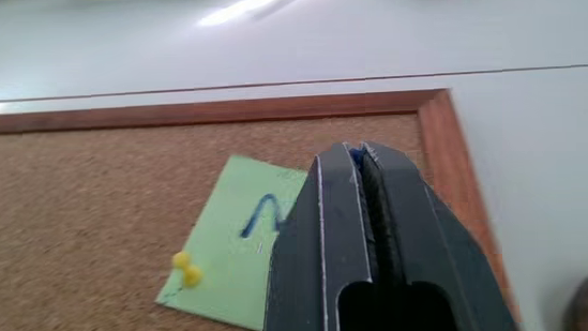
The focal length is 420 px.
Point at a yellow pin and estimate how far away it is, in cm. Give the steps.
Location: (186, 271)
Opposite edges: (177, 252), (196, 285)
Size in the image = √((196 − 177)² + (285 − 252)²) = 38 px
Actual size ≈ 1.4 cm
Distance = focal length × actual size / size in the image = 420 × 1.4 / 38 = 15.5 cm
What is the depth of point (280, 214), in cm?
17.3
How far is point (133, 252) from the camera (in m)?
0.169
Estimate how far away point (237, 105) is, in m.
0.236
